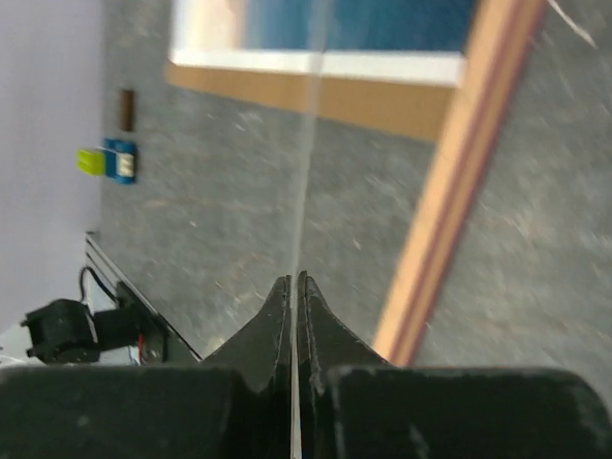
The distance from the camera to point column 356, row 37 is 316 mm.
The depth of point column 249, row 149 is 436 mm.
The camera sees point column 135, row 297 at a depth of 713 mm.
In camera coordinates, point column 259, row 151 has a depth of 423 mm.
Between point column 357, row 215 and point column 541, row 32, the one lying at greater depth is point column 357, row 215.
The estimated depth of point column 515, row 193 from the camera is 244 mm.
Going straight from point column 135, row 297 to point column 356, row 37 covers 559 mm.
